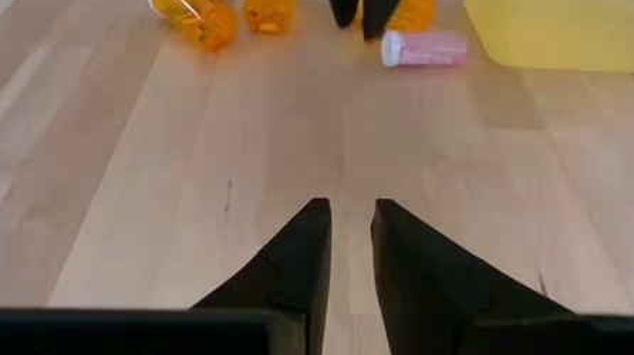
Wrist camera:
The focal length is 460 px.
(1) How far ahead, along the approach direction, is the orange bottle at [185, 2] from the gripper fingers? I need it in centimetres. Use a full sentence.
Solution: The gripper's remaining advance to be level with the orange bottle at [185, 2] is 26.8 cm.
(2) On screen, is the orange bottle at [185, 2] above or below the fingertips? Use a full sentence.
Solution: In the shot, the orange bottle at [185, 2] is above the fingertips.
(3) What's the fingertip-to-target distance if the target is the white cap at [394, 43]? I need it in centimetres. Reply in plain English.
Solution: Straight-line range from the fingertips to the white cap at [394, 43]: 25.2 cm.
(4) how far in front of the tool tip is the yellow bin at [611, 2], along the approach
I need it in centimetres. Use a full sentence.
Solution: Measured along the approach axis, the fingertips are short of the yellow bin by 23.6 cm.
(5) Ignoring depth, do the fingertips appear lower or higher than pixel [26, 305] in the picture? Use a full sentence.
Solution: In the picture, the fingertips appear higher than pixel [26, 305].
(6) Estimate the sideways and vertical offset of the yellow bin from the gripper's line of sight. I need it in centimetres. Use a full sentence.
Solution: The alignment correction needed for the yellow bin in the gripper's own frame is 19.8 cm to the right and 3.9 cm up.
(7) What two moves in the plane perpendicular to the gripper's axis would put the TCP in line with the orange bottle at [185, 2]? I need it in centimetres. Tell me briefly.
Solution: Shift 10.7 cm to the left and 3.7 cm up.
